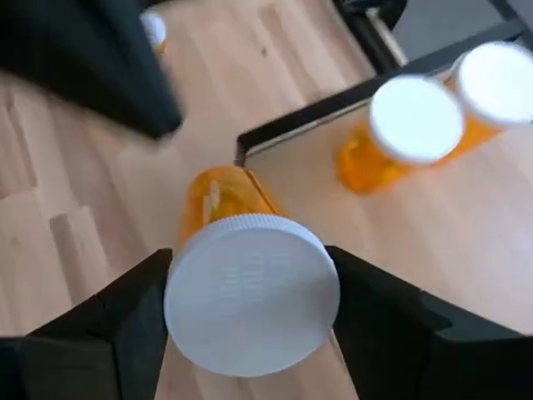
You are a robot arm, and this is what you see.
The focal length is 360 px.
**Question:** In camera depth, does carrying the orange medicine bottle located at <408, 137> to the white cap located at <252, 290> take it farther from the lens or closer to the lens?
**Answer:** closer

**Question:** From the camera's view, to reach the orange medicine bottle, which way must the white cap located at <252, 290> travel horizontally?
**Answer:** right

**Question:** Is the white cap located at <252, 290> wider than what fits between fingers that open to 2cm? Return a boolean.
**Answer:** True

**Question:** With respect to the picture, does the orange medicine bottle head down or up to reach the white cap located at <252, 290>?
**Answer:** down

